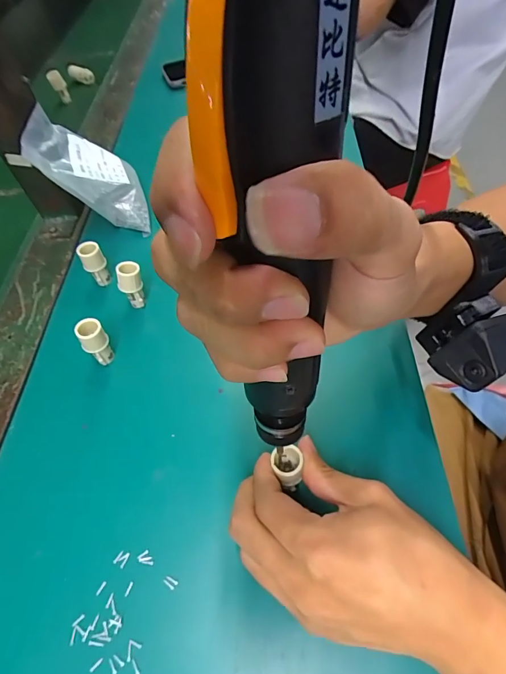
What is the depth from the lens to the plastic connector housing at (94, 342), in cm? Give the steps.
Opposite edges: (83, 319), (106, 365)
Real size across the view ≈ 4.0 cm
Apparent size = sqrt((106 - 83)^2 + (365 - 319)^2) = 51 px
Focal length ≈ 400 px
Depth = focal length * real size / apparent size = 400 * 4.0 / 51 = 31.4 cm
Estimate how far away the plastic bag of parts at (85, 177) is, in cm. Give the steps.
Opposite edges: (22, 132), (150, 223)
Real size across the view ≈ 15.7 cm
Apparent size = sqrt((150 - 22)^2 + (223 - 132)^2) = 157 px
Depth = focal length * real size / apparent size = 400 * 15.7 / 157 = 40.0 cm
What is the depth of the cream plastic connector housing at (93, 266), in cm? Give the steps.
Opposite edges: (83, 242), (106, 285)
Real size across the view ≈ 4.5 cm
Apparent size = sqrt((106 - 83)^2 + (285 - 242)^2) = 49 px
Depth = focal length * real size / apparent size = 400 * 4.5 / 49 = 36.7 cm
